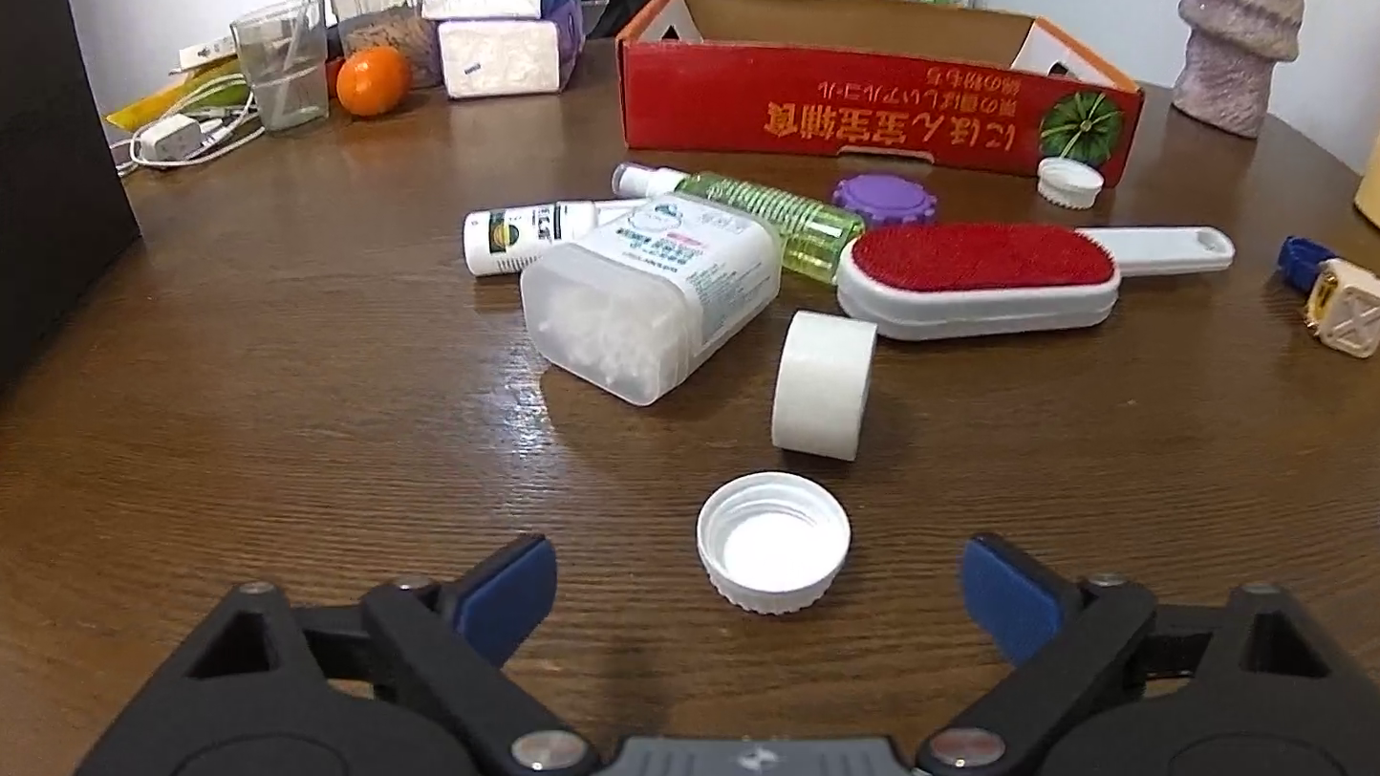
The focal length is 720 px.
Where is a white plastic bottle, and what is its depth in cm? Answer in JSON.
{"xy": [634, 304], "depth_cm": 22.9}
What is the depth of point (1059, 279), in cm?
27.6
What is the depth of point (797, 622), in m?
0.18
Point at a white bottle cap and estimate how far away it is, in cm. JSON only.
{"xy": [772, 537], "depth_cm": 19.1}
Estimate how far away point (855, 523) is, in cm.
21.2
